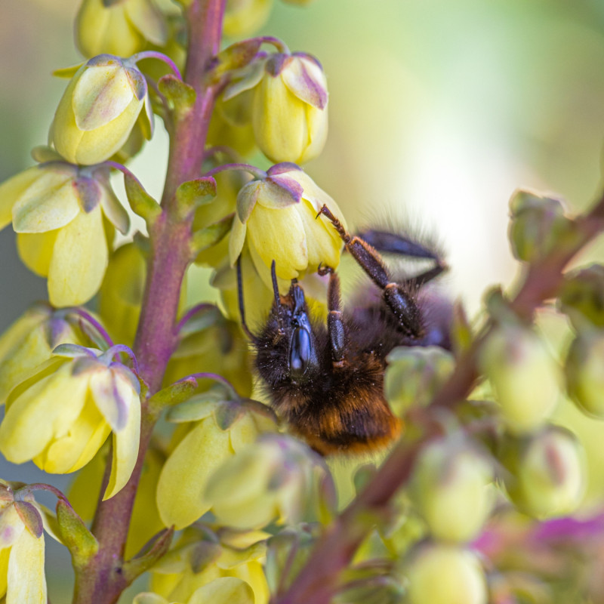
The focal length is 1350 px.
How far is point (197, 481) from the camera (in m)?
0.075
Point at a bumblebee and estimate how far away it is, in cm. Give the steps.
Position in the image: (346, 346)
Opposite edges: (298, 435), (407, 238)
Size in pixels = √((407 − 298)² + (435 − 238)²) = 225 px
True size ≈ 1.4 cm
Distance = focal length × true size / size in pixels = 1350 × 1.4 / 225 = 8.4 cm
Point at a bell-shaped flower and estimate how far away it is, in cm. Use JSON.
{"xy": [205, 449], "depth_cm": 7.5}
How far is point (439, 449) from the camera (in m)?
0.056
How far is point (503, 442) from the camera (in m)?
0.059
